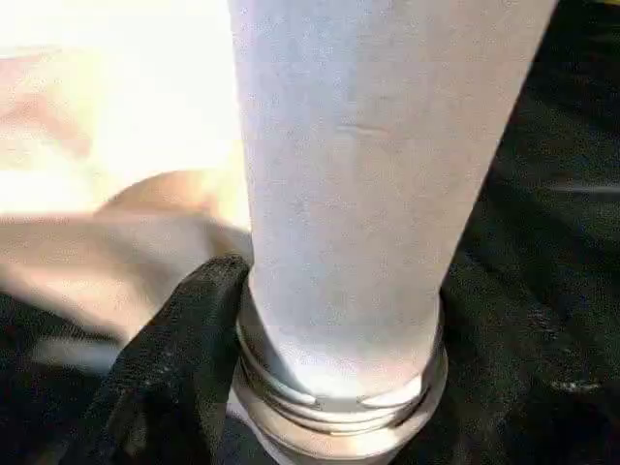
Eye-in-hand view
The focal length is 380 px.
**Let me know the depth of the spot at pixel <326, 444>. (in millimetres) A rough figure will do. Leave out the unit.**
86

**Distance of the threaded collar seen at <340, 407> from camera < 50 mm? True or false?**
false

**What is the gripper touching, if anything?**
possibly a pale tube-like object

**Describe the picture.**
A close-up shows a pale, smooth tube-like object with a ringed end, with dark textured material on both sides and a bright, blurry area at the upper left.

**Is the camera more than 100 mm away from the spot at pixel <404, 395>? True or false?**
false

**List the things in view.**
pale tapered tube, ringed collar, dark textured material, bright blurry background

